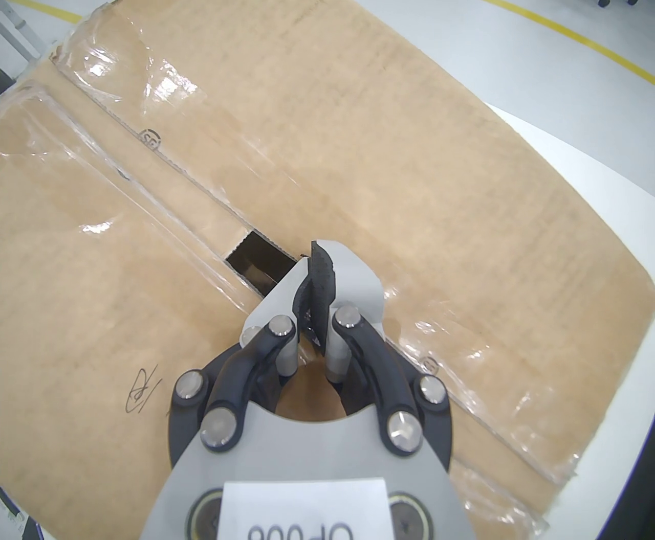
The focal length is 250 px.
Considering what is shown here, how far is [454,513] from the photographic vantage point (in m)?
0.044

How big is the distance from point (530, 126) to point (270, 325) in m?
0.451

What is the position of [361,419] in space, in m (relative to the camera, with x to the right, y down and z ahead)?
(0.011, 0.040, 0.060)

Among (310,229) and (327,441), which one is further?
(310,229)

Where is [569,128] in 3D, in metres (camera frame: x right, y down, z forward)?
(0.370, -0.195, 0.317)

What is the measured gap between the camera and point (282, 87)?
15.8cm

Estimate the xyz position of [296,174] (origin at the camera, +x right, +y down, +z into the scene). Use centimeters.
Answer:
(-1.3, -5.4, 15.1)

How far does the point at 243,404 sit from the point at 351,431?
28 mm

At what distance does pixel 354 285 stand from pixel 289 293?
0.091 feet

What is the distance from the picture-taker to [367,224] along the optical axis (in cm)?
14.8

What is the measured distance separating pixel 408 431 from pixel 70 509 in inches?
7.95

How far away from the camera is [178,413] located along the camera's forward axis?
0.211ft

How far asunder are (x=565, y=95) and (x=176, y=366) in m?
0.600

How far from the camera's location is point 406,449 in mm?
52

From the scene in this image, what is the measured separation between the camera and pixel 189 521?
0.142 feet

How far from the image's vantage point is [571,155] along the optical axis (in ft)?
0.985

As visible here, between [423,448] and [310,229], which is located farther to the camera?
[310,229]

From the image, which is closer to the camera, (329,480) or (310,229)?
(329,480)

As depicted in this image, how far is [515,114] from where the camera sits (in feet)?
1.083

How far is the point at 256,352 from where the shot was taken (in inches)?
3.00

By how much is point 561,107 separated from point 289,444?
54.2cm
